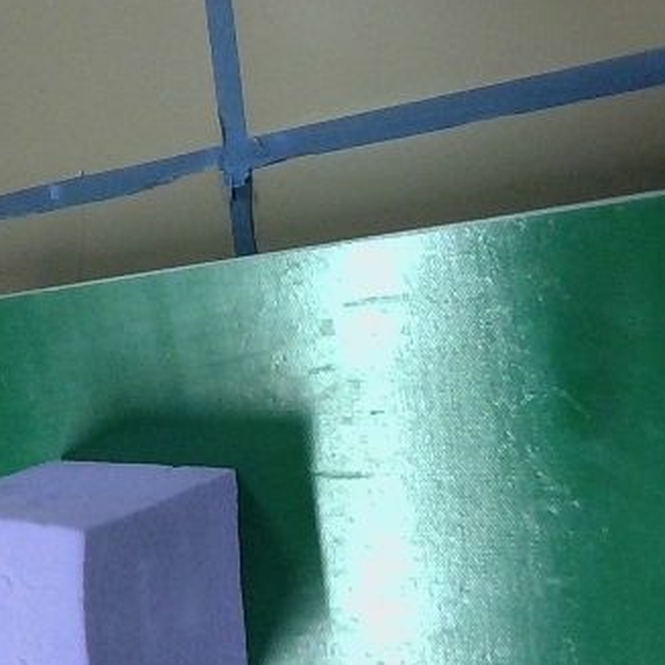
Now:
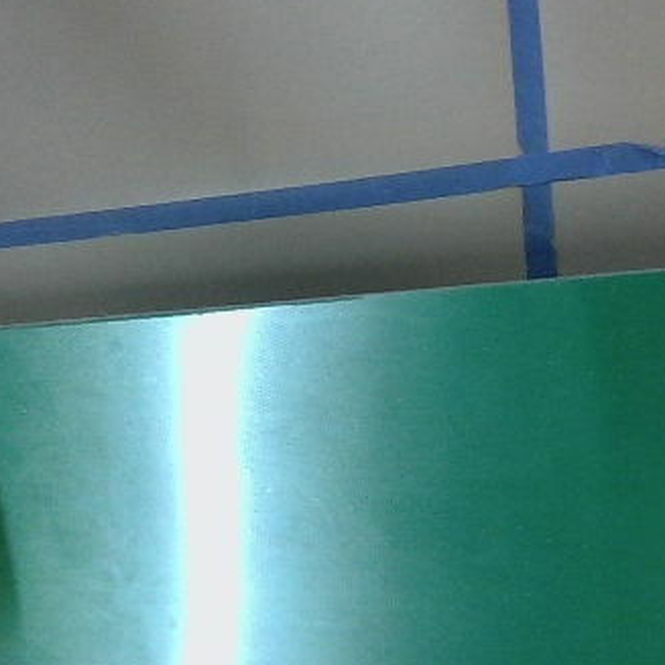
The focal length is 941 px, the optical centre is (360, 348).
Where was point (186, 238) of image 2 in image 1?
[581, 116]
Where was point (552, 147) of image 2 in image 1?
out of view
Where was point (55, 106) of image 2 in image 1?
out of view
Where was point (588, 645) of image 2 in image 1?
out of view
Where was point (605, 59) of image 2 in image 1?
out of view
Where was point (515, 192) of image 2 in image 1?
out of view
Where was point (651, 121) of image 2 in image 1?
out of view
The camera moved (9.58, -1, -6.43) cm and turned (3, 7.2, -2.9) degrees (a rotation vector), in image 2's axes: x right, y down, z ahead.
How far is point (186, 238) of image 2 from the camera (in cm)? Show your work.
Match in image 1: (581, 116)
Lens distortion: small
Corrected for the turn = (581, 116) rotated by (-3, -7.2, 2.9) degrees = (467, 180)
Disparity in x = 467 - 186 = 281 px
Pixels from centre = 467 - 360 = 107 px
Depth = (focal length * move right - pixels from centre * move ahead) / disparity = (941 * 9.58 - 107 * (-6.43)) / 281 = (9014.78 - (-688.01)) / 281 = 9702.79 / 281 = 34.5 cm
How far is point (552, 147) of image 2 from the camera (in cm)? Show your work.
Match in image 1: out of view, so can't triangulate
Estimated depth ≈ 30.8 cm
